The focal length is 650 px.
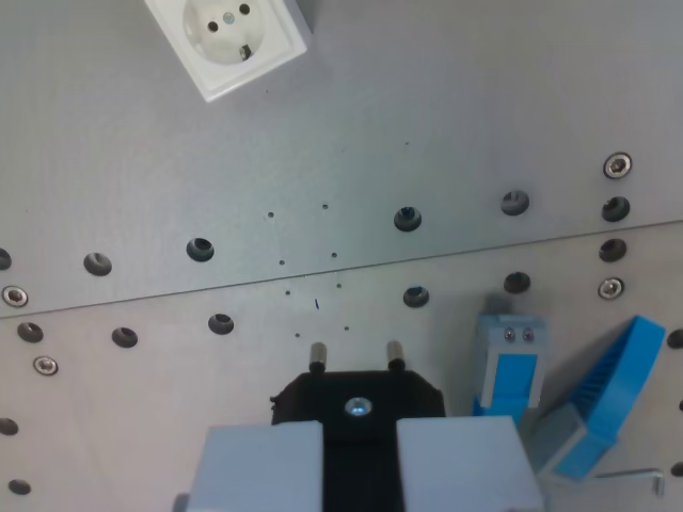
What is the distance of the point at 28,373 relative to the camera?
0.48m

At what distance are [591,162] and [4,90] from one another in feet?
1.18

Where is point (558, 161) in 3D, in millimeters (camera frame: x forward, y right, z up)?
(413, 136, 69)

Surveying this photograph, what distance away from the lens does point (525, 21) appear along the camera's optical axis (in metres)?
0.37

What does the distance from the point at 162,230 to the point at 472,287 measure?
21.4 centimetres

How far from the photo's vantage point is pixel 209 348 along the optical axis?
0.47 metres

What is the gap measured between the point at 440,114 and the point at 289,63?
0.10 m

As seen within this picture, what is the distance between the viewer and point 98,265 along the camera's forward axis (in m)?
0.44

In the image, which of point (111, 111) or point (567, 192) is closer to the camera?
point (111, 111)

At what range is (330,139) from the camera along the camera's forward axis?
1.315 feet

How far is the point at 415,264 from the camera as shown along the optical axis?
44.4cm

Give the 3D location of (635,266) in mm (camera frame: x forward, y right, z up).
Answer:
(451, 202, 2)

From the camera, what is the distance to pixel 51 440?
50.9 centimetres

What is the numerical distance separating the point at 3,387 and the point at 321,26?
1.143 ft

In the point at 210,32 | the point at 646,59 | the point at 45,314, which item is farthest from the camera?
the point at 45,314

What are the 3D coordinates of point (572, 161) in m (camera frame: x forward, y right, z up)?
(0.413, 0.145, 0.069)

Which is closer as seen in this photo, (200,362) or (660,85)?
(660,85)

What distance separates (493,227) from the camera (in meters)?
0.43

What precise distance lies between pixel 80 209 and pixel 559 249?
317mm

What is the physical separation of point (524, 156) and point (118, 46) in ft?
0.82

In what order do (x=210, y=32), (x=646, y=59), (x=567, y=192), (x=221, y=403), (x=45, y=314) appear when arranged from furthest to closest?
(x=221, y=403)
(x=45, y=314)
(x=567, y=192)
(x=646, y=59)
(x=210, y=32)

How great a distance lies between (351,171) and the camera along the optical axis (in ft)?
1.35

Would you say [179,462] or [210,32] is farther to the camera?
[179,462]
